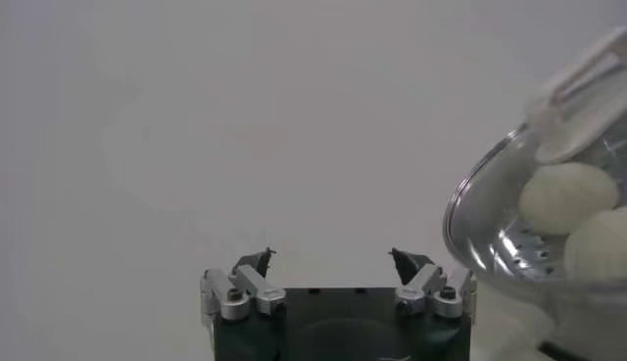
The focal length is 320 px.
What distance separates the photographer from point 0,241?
335 mm
